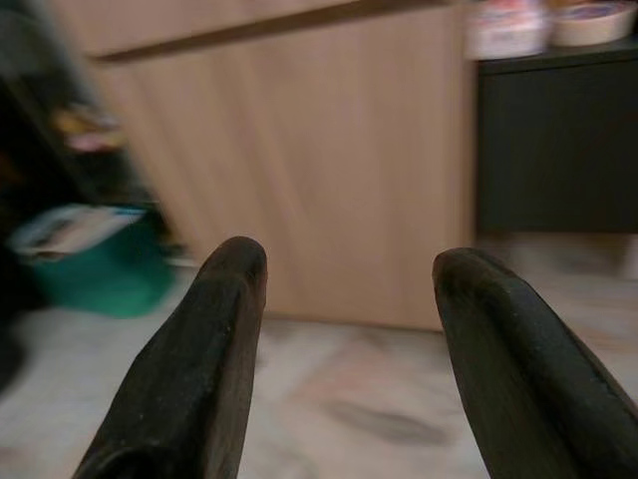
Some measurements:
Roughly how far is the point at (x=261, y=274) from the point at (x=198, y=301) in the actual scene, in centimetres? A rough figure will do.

3 cm

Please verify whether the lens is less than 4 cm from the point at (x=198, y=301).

no

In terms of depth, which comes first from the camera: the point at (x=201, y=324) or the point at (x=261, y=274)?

the point at (x=201, y=324)

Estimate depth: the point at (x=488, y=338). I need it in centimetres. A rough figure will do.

7 cm

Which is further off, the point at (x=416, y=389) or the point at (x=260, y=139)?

the point at (x=416, y=389)

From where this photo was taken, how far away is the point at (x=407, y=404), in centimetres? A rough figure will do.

82 cm

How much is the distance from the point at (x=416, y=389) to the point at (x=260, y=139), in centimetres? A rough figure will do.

59 cm

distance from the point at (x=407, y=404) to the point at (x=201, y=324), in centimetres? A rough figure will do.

85 cm

